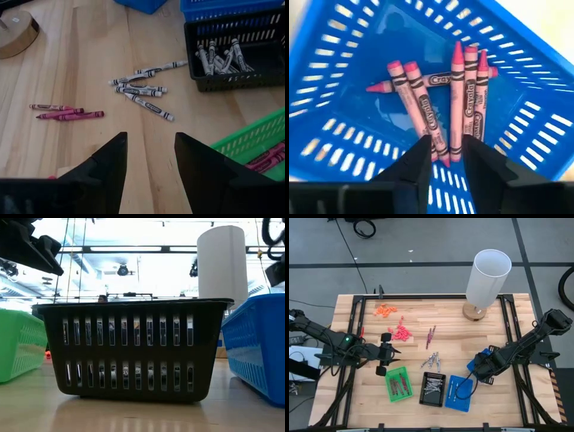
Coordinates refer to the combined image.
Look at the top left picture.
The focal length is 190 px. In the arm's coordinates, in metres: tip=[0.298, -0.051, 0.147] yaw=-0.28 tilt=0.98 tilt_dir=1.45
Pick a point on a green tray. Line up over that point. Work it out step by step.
Green tray: pixel (275, 136)
Spot straight below the gripper: (173, 194)
Gap right in the image ≈ 0.129 m
Gap up in the image ≈ 0.058 m
Image right, in the arm's axes = (cos(yaw), sin(yaw)) = (cos(-0.28), sin(-0.28)) = (0.961, -0.276)
Image up, in the arm's axes = (-sin(yaw), cos(yaw)) = (0.276, 0.961)
Move = gap right × image right + gap up × image up = 0.129 × (0.961, -0.276) + 0.058 × (0.276, 0.961) = (0.140, 0.020) m
Goal = tip + move = (0.298, -0.051) + (0.140, 0.020) = (0.438, -0.031) m
Distance to move = √(0.140² + 0.020²) = 0.141 m
Lined up already (within 0.02 m)? 0.141 ≥ 0.02, so no
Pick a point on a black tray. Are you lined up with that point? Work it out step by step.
Black tray: pixel (253, 75)
Spot straight below the gripper: (173, 194)
Gap right in the image ≈ 0.115 m
Gap up in the image ≈ 0.121 m
Image right, in the arm's axes = (cos(yaw), sin(yaw)) = (cos(-0.28), sin(-0.28)) = (0.961, -0.276)
Image up, in the arm's axes = (-sin(yaw), cos(yaw)) = (0.276, 0.961)
Move = gap right × image right + gap up × image up = 0.115 × (0.961, -0.276) + 0.121 × (0.276, 0.961) = (0.144, 0.085) m
Goal = tip + move = (0.298, -0.051) + (0.144, 0.085) = (0.442, 0.034) m
Distance to move = √(0.144² + 0.085²) = 0.167 m
Lined up (within 0.02 m)? 0.167 ≥ 0.02, so no
